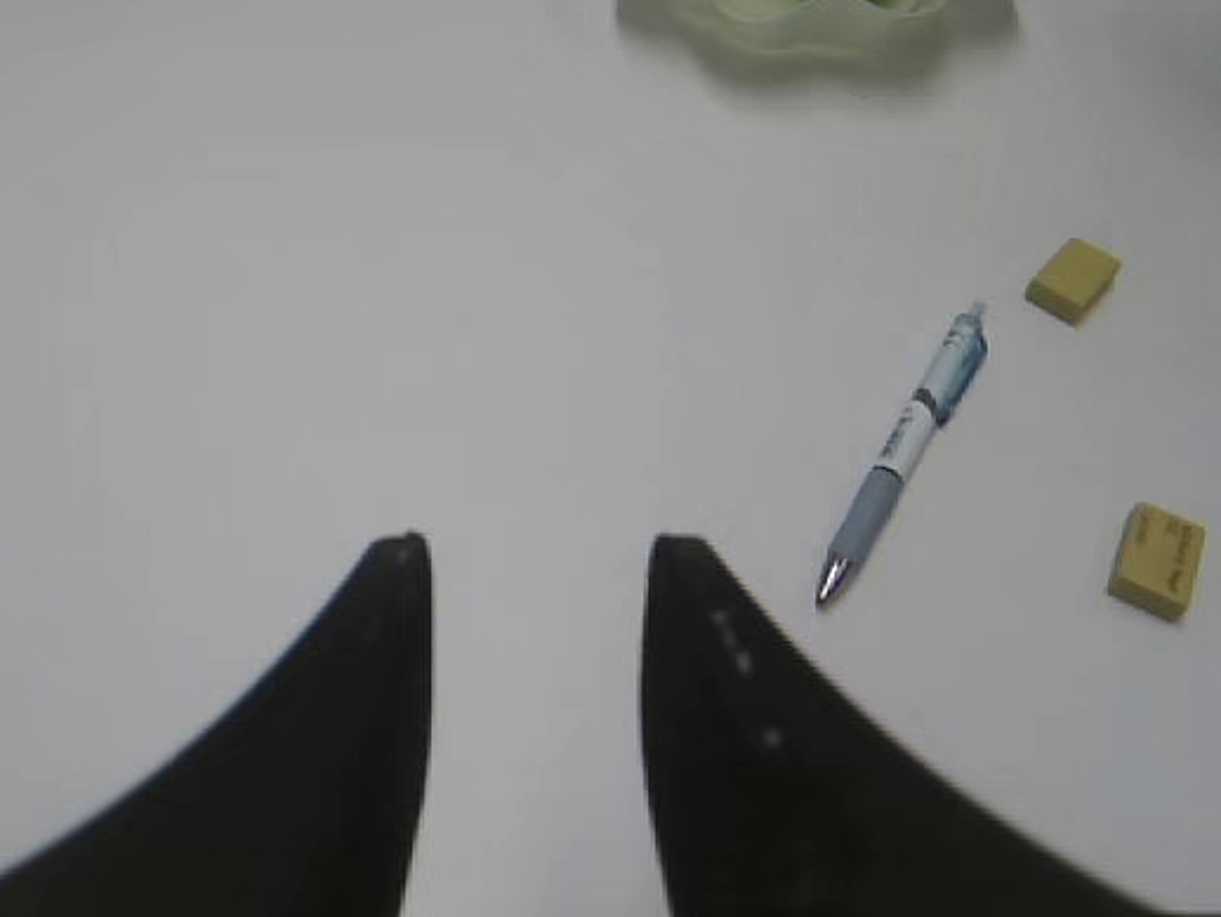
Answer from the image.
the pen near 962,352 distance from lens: 43.2 centimeters.
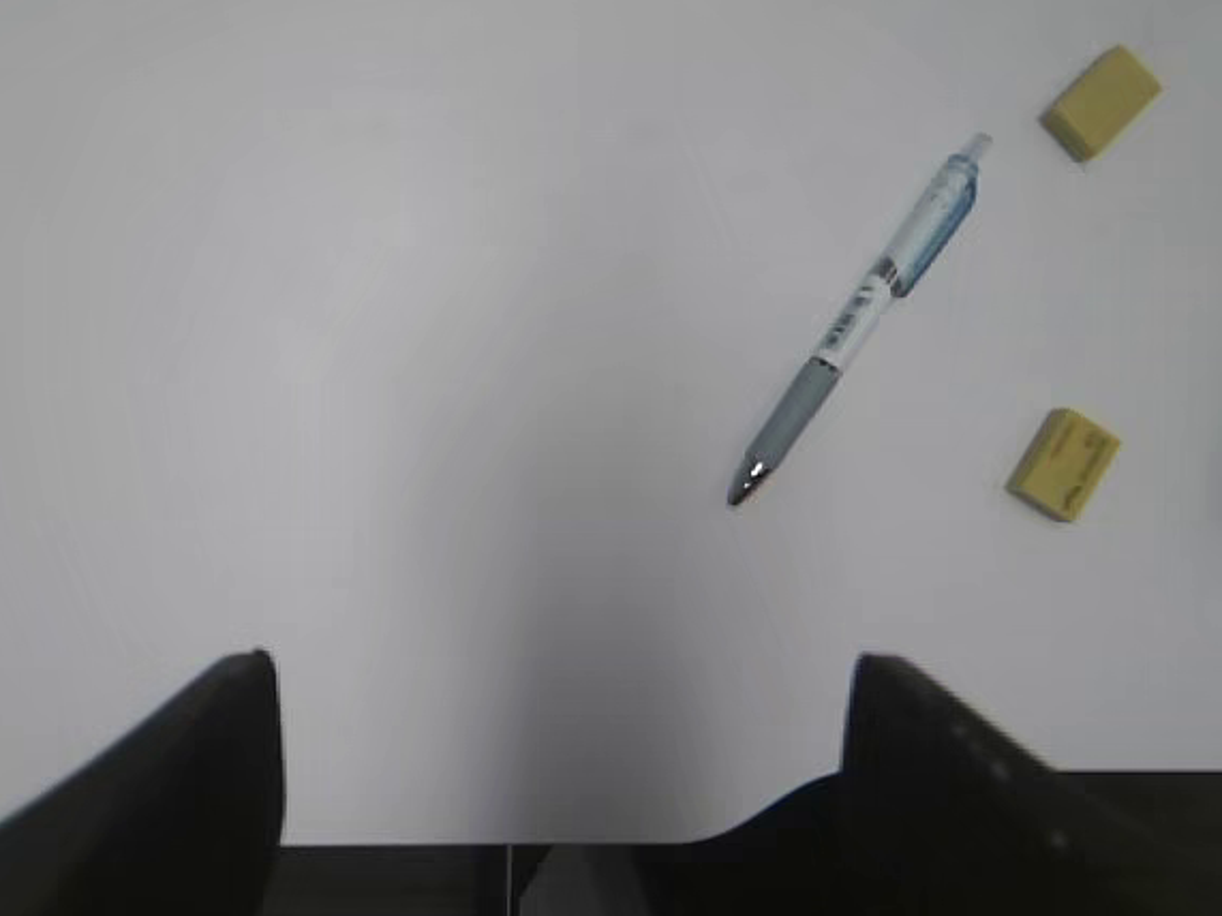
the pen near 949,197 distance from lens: 34.7 centimeters.
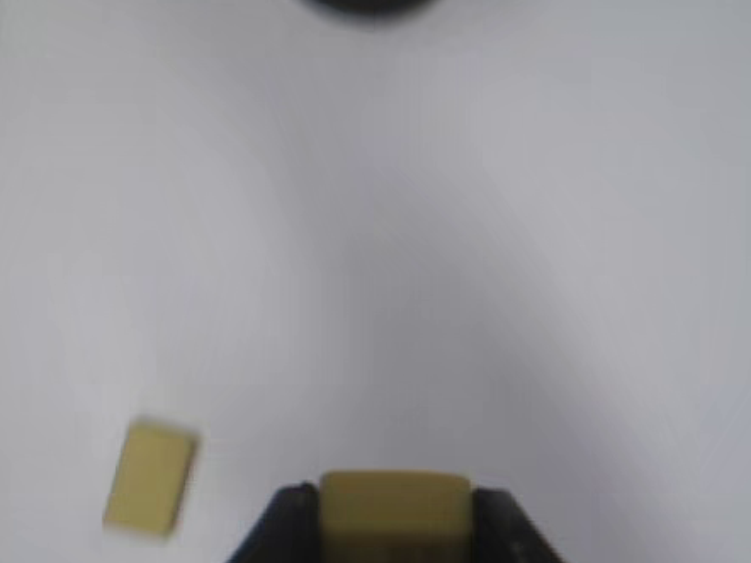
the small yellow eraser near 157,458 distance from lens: 28.2 centimeters.
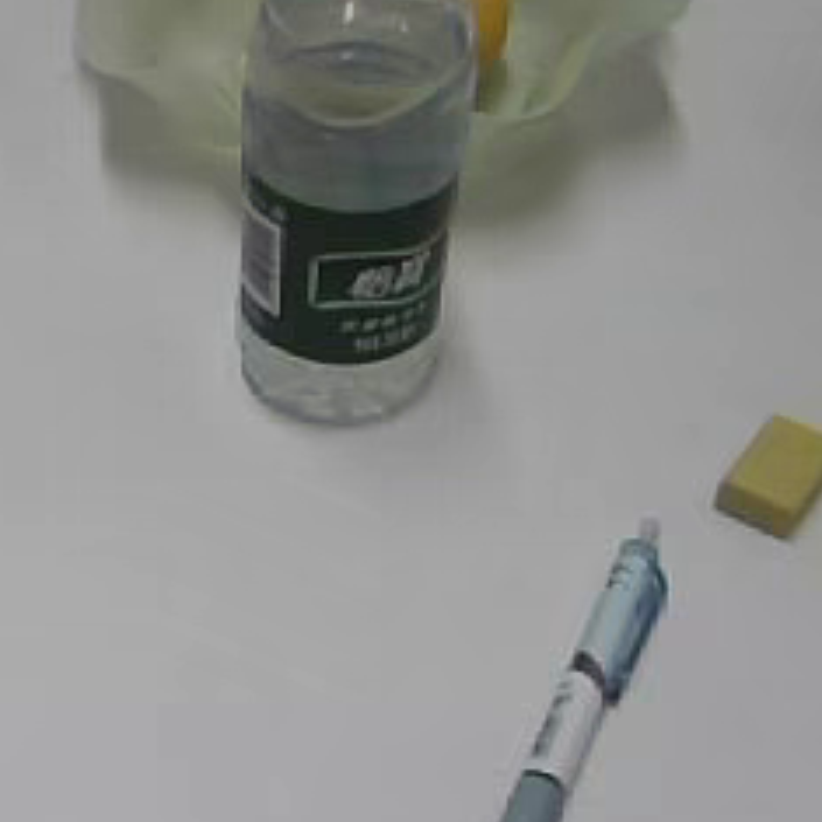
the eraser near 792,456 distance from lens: 47.3 centimeters.
